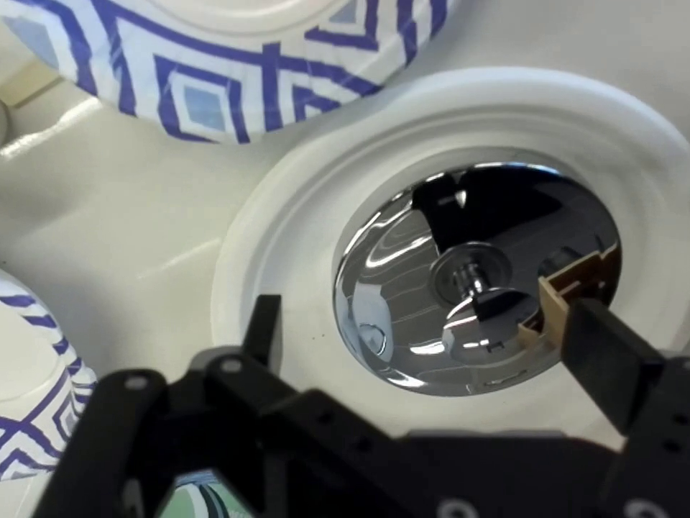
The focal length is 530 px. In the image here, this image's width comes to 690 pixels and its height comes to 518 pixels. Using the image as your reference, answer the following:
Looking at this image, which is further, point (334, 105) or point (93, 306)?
point (93, 306)

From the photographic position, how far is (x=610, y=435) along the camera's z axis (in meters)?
0.318

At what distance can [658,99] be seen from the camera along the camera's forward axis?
213 millimetres

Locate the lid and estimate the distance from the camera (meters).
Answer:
(399, 317), 0.259 meters

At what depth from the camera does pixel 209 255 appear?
0.236 m

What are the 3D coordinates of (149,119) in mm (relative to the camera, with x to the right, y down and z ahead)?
(-59, -42, 156)

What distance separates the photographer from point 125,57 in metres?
0.156

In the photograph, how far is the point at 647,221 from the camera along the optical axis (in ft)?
0.766

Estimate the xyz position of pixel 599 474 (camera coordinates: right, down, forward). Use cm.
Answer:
(4.1, 3.5, 8.7)

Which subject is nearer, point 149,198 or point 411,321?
point 149,198

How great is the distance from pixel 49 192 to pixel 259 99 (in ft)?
0.366

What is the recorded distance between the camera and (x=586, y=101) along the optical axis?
199 mm

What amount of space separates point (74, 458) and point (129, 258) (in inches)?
6.37

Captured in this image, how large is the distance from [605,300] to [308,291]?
0.447 ft

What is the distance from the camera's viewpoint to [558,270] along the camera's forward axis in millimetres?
241

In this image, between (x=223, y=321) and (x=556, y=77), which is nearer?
(x=556, y=77)

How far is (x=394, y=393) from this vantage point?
28.3 centimetres

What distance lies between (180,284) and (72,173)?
2.64 inches
